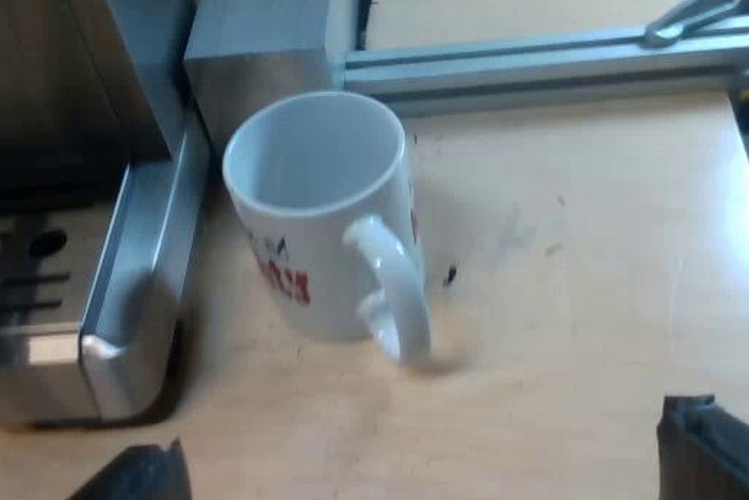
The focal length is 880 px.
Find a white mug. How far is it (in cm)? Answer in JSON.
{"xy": [315, 166], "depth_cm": 43.9}
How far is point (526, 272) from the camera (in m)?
0.45
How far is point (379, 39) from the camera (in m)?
0.60
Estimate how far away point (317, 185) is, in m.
0.45
